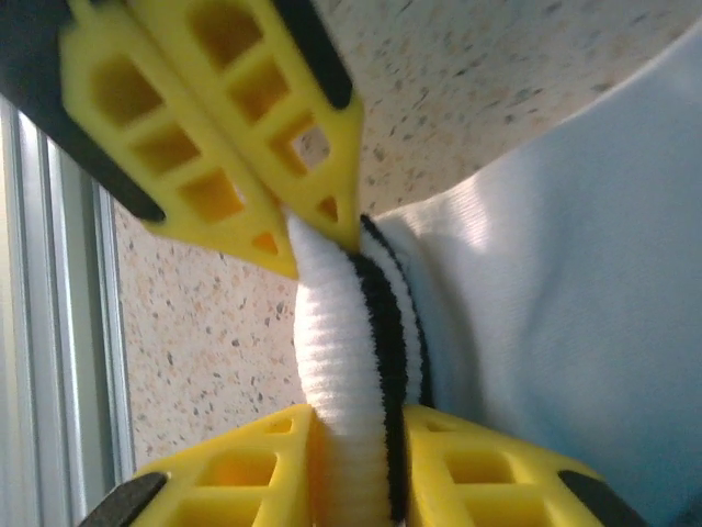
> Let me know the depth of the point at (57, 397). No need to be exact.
22cm
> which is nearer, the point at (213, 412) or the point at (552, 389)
the point at (552, 389)
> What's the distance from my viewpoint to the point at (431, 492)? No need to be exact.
6cm
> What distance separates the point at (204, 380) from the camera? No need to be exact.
16cm
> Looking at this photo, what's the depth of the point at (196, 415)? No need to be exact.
17cm
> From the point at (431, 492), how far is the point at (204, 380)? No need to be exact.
12cm
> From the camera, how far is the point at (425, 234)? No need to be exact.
12cm
